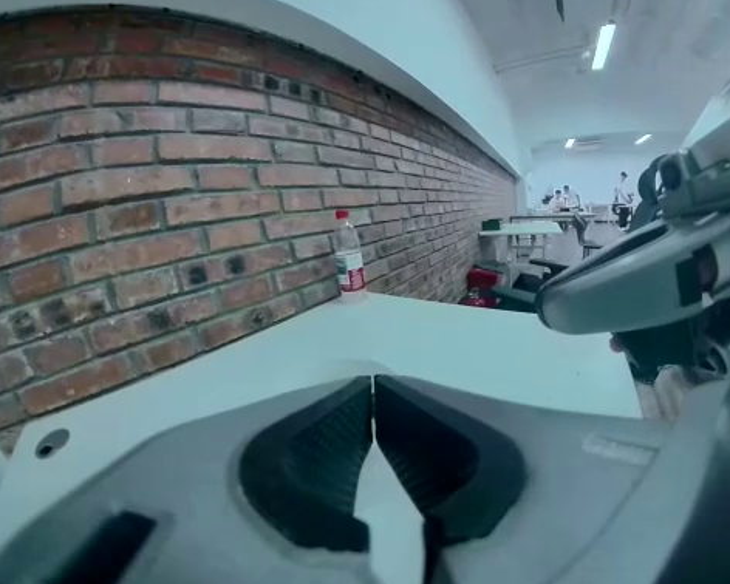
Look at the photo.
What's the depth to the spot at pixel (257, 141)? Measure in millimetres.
The distance from the camera to the spot at pixel (257, 141) is 414 mm.
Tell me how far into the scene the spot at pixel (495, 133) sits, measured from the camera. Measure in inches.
The spot at pixel (495, 133) is at a depth of 62.0 in.
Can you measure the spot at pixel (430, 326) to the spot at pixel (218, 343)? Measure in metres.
From the spot at pixel (430, 326) to the spot at pixel (218, 343) it is 0.407 m.
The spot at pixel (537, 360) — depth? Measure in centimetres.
The distance between the lens and the spot at pixel (537, 360) is 27.7 cm.
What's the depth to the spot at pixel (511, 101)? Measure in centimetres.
The z-distance from the camera to the spot at pixel (511, 101) is 277.0 cm.
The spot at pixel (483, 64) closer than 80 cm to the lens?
No.
